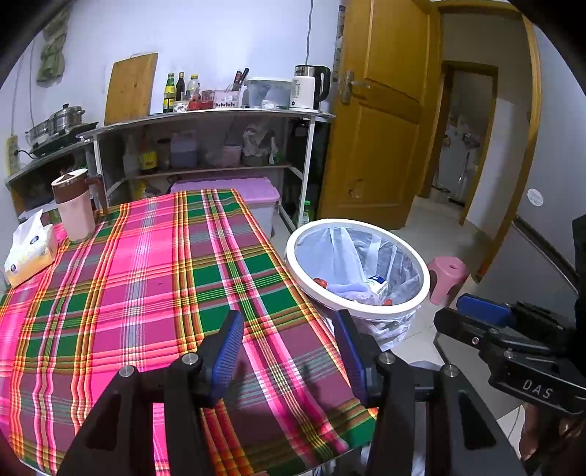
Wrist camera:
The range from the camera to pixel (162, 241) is 340 mm.
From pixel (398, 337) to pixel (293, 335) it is 182 mm.
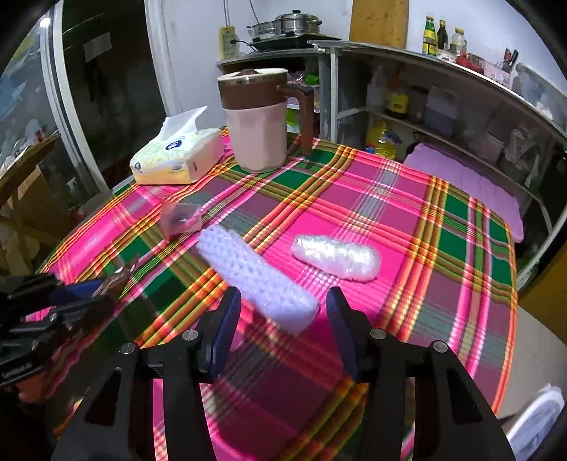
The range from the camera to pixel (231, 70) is 981 mm.
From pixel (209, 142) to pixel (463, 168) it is 931 mm.
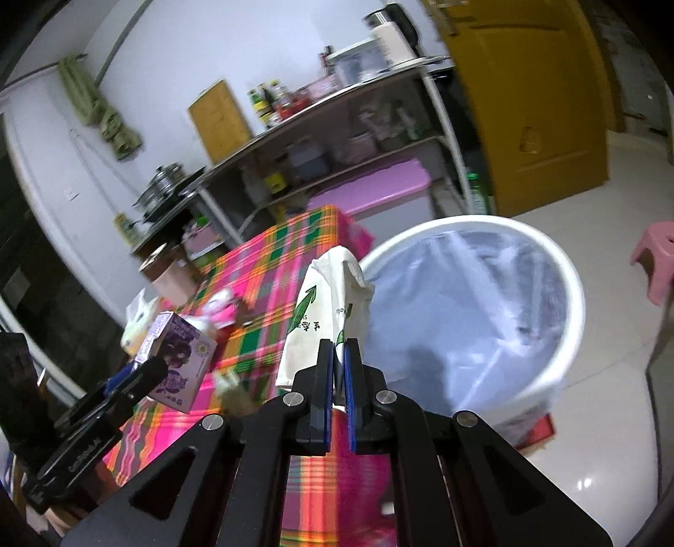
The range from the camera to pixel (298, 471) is 161 mm.
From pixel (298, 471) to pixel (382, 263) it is 240 mm.
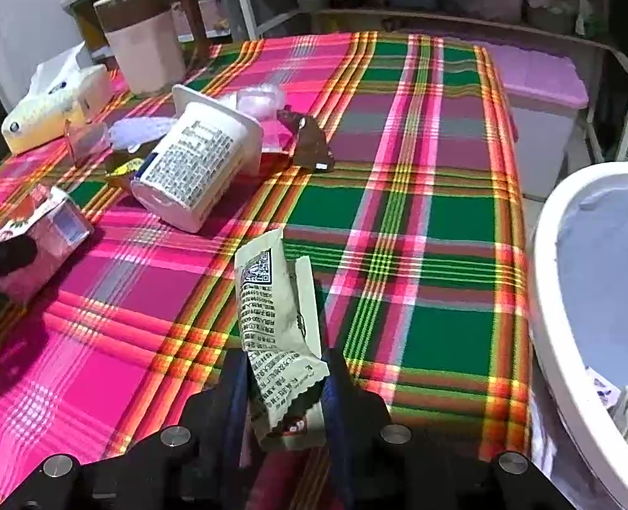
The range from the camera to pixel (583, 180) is 199 mm.
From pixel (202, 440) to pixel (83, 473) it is 28 mm.
